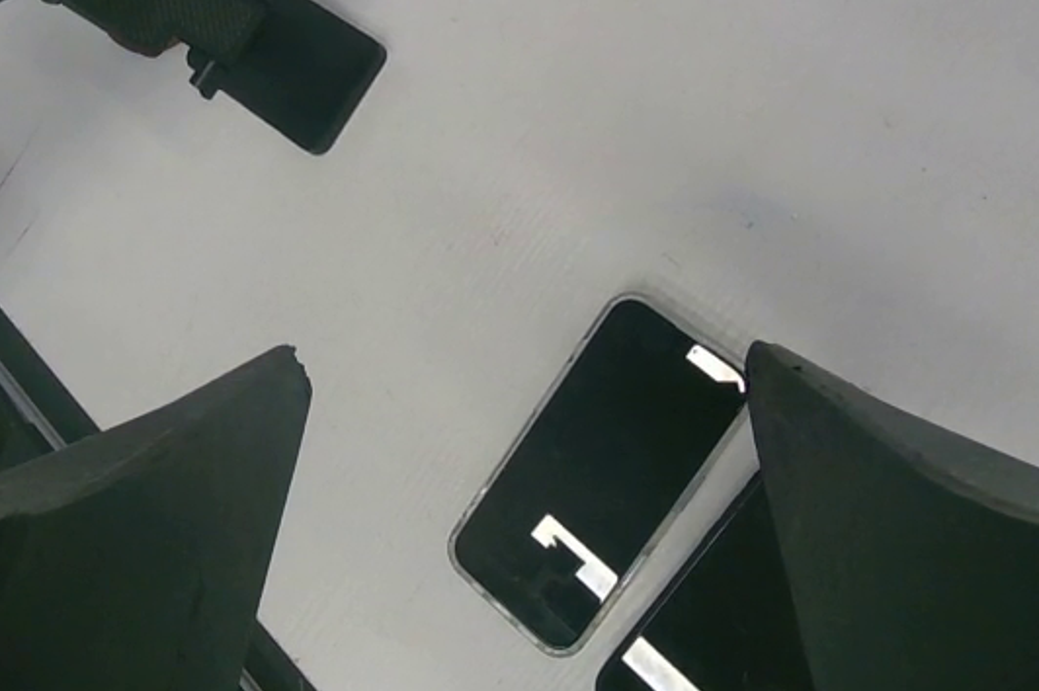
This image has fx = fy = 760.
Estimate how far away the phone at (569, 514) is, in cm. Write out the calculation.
Real size ≈ 14.7 cm
Edge pixels: (503, 611), (692, 336)
Apparent size = sqrt((692 - 503)^2 + (611 - 336)^2) = 334 px
Depth = focal length * real size / apparent size = 760 * 14.7 / 334 = 33.4 cm
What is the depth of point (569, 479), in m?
0.332
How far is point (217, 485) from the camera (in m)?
0.108
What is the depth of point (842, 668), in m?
0.104
